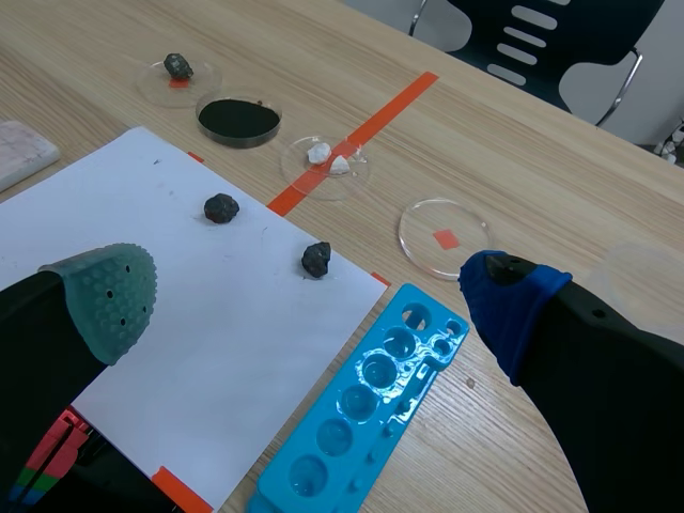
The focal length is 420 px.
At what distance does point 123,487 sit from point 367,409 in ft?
0.539

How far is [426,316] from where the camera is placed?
0.268m

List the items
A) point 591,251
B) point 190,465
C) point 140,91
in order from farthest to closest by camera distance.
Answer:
point 140,91, point 591,251, point 190,465

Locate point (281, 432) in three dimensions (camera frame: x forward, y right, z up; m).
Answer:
(0.280, -0.045, -0.120)

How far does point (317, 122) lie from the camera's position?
46.6 centimetres

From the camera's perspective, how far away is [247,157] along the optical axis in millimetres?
419

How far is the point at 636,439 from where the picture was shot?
0.068m

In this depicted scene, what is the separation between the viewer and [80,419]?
268 millimetres

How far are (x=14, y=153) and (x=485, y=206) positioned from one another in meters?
0.442

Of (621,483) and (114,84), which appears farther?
(114,84)

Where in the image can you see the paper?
(159, 258)

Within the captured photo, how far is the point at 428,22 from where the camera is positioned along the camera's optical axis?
4.034 ft

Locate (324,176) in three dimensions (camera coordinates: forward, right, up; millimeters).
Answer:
(418, -24, 77)

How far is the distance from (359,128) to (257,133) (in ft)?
0.376

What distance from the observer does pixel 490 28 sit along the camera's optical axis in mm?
1067

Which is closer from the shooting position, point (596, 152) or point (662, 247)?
point (662, 247)

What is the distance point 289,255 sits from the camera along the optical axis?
36.0 cm

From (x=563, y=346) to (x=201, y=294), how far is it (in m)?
0.292

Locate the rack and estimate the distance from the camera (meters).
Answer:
[369,400], 0.231 meters
